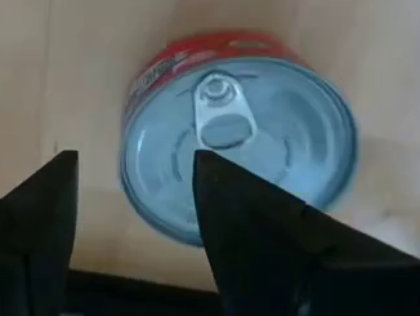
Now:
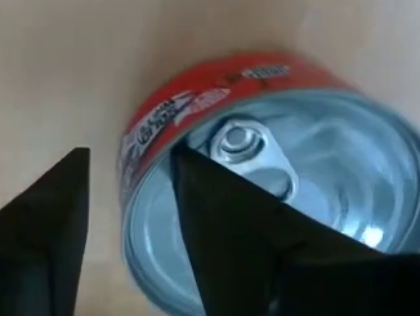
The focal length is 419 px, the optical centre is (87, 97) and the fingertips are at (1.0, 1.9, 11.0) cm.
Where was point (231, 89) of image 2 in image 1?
[218, 52]
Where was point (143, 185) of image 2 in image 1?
[140, 116]
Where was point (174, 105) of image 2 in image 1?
[174, 58]
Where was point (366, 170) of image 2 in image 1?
[306, 125]
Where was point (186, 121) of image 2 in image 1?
[180, 70]
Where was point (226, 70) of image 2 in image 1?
[219, 39]
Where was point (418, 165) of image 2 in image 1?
[345, 125]
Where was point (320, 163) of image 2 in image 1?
[273, 116]
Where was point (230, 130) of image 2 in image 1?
[211, 80]
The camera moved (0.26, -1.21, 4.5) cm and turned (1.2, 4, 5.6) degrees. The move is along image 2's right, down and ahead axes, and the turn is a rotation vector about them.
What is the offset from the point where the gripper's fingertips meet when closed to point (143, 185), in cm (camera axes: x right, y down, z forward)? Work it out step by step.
Match in image 1: (140, 116)
Lens distortion: small
Corrected for the turn = (140, 116) rotated by (-1.2, -4, -5.6) degrees = (113, 121)
Shift in y = 121 - 185 = -64 px
Pixels from centre = 121 - 97 = 24 px
Depth = (focal length · move down - pixels from centre · move ahead) / shift = (419 · (-1.21) - 24 · 4.5) / (-64) = (-506.99 - 108) / (-64) = -614.99 / (-64) = 9.6 cm
Right of the camera = (x - centre x) · depth / focal length = (143 - 87) · 9.6 / 419 = 1.3 cm
Down from the camera = (y - centre y) · depth / focal length = (185 - 97) · 9.6 / 419 = 2.0 cm
Offset = (right, down, depth) - fingertips = (1.3, 2.0, 9.6) - (1.0, 1.9, 11.0) = (0.3, 0.1, -1.4) cm
Between the fingers? yes
